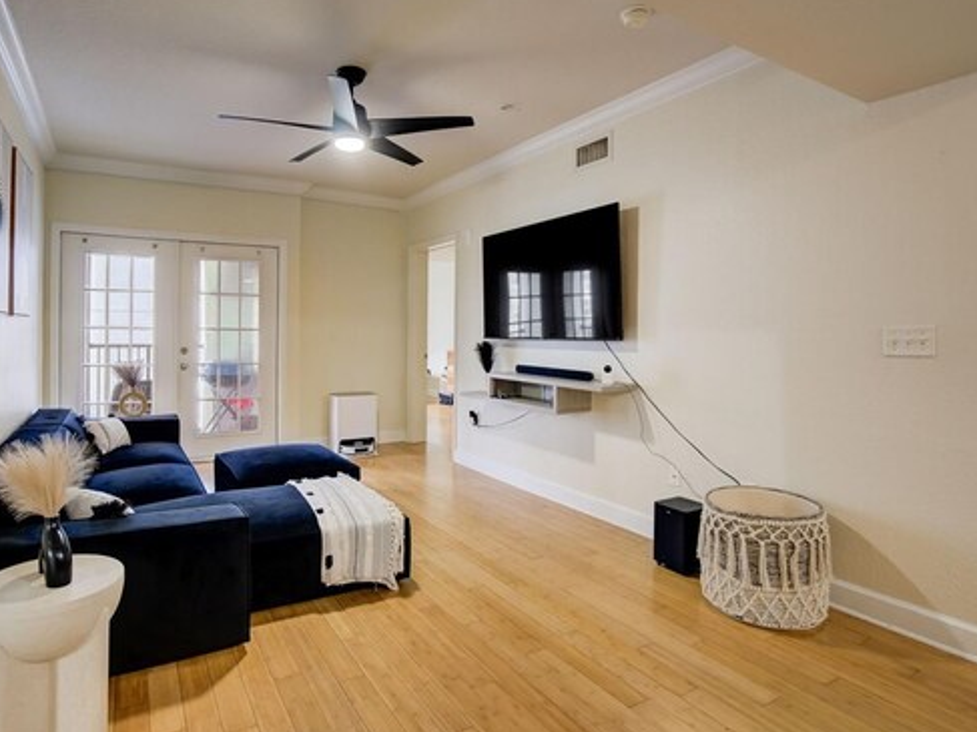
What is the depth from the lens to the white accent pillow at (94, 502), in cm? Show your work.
Opposite edges: (63, 508), (130, 505)
Physical size across the line of sight ≈ 24.5 cm
Size in the image = √((130 − 63)² + (508 − 505)²) = 67 px
Focal length ≈ 570 px
Distance = focal length × physical size / size in the image = 570 × 24.5 / 67 = 208.4 cm
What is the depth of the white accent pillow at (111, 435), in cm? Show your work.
Opposite edges: (88, 417), (103, 455)
Physical size across the line of sight ≈ 26.6 cm
Size in the image = √((103 − 88)² + (455 − 417)²) = 41 px
Distance = focal length × physical size / size in the image = 570 × 26.6 / 41 = 369.8 cm
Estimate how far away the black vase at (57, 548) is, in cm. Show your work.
Opposite edges: (55, 517), (55, 589)
Physical size across the line of sight ≈ 20.1 cm
Size in the image = 589 − 517 = 72 px
Distance = focal length × physical size / size in the image = 570 × 20.1 / 72 = 159.1 cm
